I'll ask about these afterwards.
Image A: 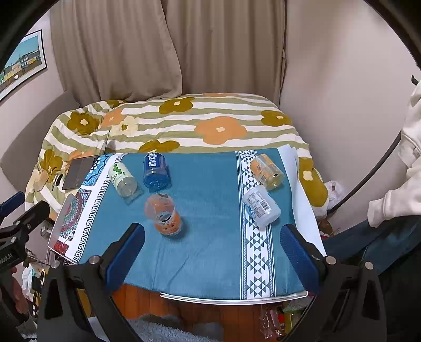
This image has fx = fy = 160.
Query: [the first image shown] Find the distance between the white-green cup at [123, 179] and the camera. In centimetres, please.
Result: 36.0 cm
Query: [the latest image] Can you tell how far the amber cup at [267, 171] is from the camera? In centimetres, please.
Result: 36.8 cm
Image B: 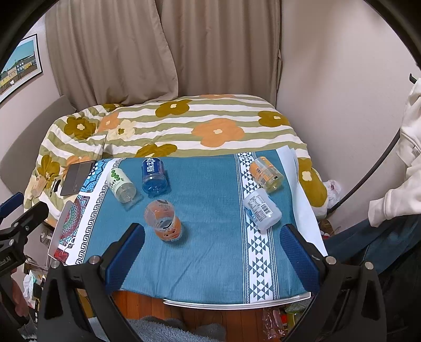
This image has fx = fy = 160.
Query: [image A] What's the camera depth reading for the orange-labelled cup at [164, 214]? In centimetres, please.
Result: 27.9 cm
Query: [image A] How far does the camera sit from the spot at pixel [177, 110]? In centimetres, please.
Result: 103.5 cm
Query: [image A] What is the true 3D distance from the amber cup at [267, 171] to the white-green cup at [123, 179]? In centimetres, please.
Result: 35.0 cm
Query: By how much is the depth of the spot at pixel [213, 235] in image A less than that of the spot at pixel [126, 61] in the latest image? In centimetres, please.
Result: 63.2 cm
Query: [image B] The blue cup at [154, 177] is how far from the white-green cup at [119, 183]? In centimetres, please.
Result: 9.4 cm
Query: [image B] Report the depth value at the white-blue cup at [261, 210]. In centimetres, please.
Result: 30.0 cm
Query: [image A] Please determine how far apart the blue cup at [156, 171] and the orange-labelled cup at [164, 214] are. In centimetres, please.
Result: 13.1 cm
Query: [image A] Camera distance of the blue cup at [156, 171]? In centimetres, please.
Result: 37.0 cm
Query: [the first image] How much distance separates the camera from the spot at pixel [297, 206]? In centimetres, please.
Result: 30.7 cm
